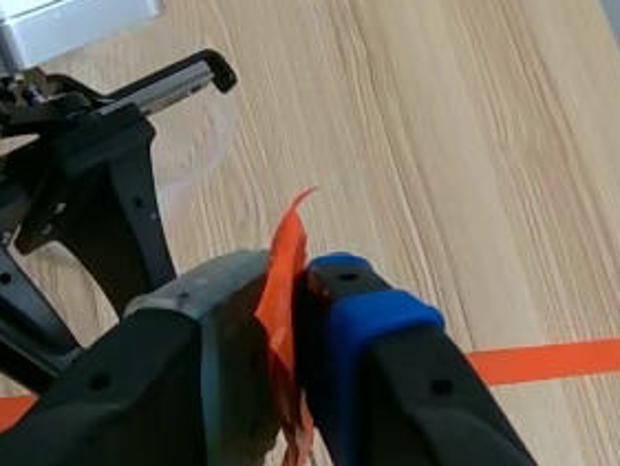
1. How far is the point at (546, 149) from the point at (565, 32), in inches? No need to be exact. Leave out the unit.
4
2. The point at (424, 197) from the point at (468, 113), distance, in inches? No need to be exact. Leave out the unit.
3
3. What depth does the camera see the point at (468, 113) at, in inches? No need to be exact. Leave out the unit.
22
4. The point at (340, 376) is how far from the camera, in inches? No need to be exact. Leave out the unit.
4
